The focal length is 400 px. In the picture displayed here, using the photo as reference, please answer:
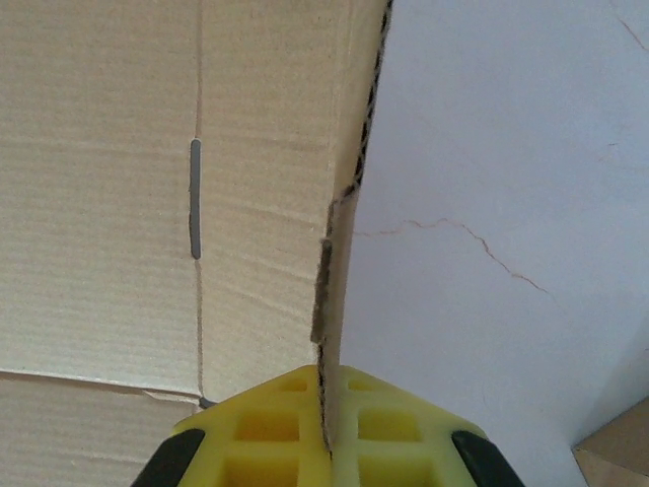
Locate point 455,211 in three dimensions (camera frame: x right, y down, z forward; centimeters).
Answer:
(7.1, -1.7, 21.3)

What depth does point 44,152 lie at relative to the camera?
0.516ft

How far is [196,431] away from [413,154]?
182 mm

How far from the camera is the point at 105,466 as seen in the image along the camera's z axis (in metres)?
0.166

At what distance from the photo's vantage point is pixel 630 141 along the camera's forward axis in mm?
238

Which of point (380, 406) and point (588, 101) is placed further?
point (588, 101)

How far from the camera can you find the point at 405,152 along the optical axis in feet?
0.695

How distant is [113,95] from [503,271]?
20.3 cm

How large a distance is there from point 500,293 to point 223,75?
17.3 cm

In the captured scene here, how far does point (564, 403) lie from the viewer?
0.698 ft

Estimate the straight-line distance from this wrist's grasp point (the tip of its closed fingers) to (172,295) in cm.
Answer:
9.4

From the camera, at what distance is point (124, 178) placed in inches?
6.22

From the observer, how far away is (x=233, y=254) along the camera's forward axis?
0.156 m

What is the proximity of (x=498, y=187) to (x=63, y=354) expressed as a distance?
0.741 feet

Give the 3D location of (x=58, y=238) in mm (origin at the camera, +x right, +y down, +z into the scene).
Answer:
(-108, -2, 161)

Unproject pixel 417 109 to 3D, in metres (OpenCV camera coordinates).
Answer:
(0.051, -0.073, 0.216)

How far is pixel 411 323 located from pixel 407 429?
13.6 cm

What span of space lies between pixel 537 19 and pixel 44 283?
0.295 m

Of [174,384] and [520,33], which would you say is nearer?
[174,384]

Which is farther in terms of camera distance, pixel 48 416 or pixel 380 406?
pixel 48 416

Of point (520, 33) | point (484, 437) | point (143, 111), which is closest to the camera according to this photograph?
point (484, 437)

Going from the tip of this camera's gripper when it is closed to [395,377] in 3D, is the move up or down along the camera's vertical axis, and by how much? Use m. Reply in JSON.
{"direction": "down", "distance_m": 0.033}

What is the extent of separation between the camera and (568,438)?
8.31 inches

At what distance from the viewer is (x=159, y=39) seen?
0.489ft

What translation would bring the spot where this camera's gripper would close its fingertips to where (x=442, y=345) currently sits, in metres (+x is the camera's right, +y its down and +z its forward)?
(0.060, 0.019, 0.111)

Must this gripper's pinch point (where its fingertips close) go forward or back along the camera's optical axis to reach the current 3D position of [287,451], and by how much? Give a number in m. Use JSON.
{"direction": "back", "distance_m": 0.035}

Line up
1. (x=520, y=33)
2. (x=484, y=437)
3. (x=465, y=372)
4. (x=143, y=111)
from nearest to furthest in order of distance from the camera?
(x=484, y=437) < (x=143, y=111) < (x=465, y=372) < (x=520, y=33)
